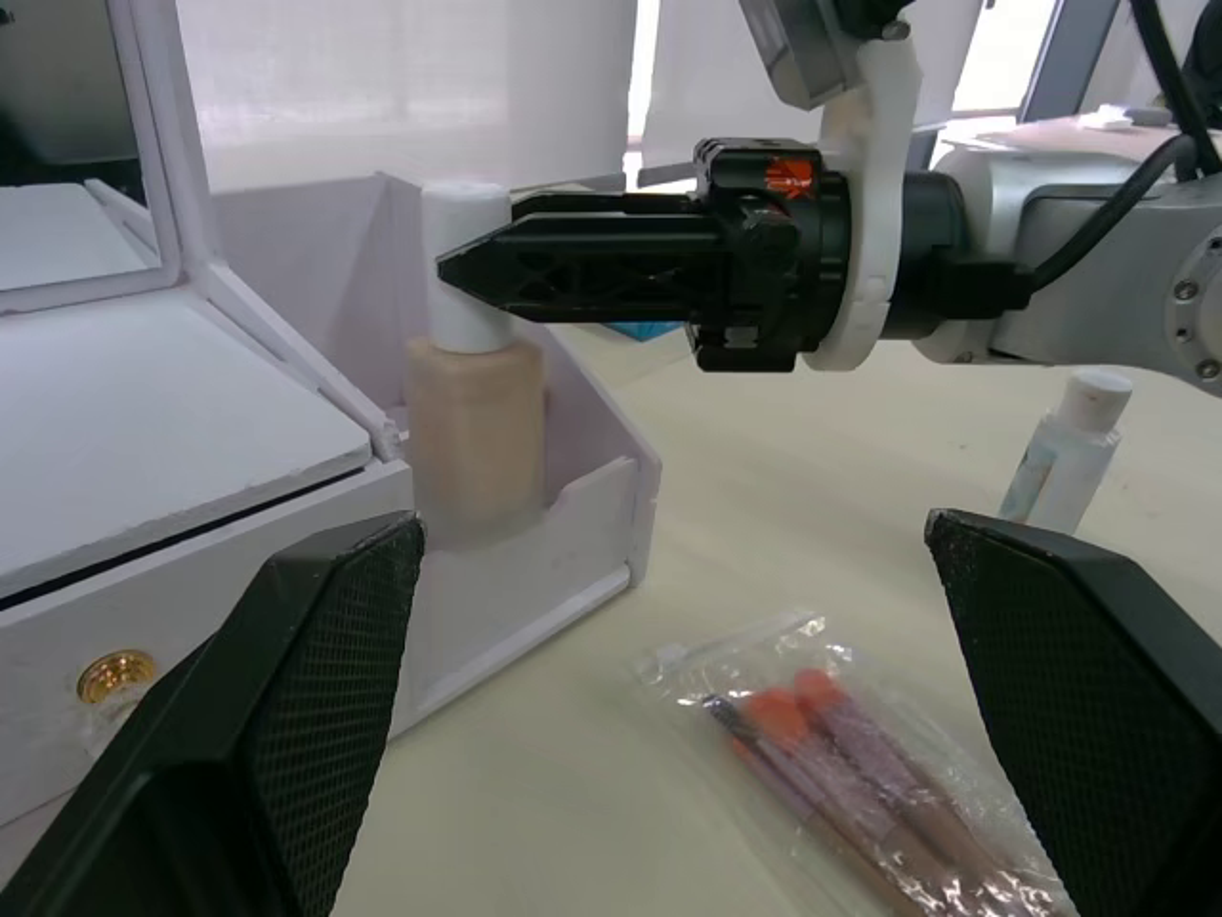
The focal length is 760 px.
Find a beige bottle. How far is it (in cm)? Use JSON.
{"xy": [472, 383], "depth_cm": 22.1}
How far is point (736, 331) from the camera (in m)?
0.212
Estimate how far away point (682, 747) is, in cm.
26.0
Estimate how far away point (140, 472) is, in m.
0.175
